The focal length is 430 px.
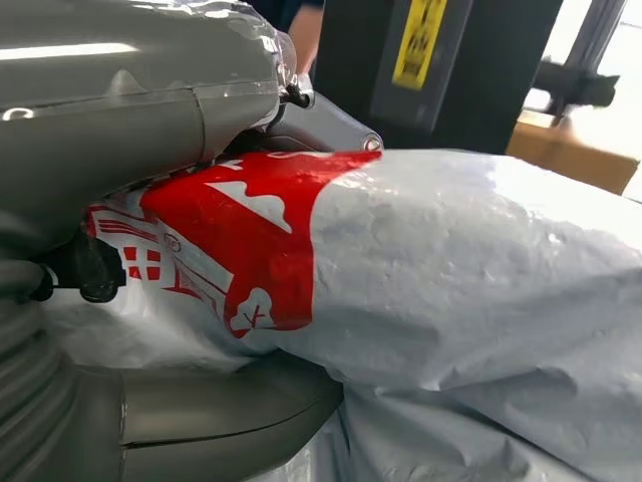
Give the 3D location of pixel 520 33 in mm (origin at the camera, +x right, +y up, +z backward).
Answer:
(120, 124, -251)

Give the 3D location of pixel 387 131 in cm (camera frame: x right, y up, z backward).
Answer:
(4.8, 7.8, -30.4)

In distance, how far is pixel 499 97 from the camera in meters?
0.271

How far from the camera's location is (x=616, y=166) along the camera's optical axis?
39.0 cm

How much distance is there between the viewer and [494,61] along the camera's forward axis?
0.262 metres

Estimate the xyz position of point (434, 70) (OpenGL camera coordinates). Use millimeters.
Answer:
(74, 110, -275)

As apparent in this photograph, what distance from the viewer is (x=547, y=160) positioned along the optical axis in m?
0.397

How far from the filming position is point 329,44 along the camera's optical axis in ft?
0.950

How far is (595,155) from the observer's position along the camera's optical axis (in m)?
0.387

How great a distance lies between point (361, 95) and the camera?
29.8 cm

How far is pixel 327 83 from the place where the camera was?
30.2 centimetres

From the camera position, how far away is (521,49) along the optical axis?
0.836 ft
